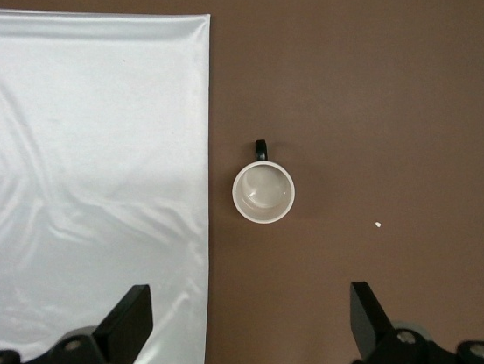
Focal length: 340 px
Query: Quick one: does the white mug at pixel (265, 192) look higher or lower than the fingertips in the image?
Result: higher
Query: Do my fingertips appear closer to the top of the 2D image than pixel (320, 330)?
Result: yes
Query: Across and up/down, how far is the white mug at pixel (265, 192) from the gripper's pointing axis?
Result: 0.1 cm to the left, 4.0 cm down
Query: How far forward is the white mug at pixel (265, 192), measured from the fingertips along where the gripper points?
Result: 44.0 cm
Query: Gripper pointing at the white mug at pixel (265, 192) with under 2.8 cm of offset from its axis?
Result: no
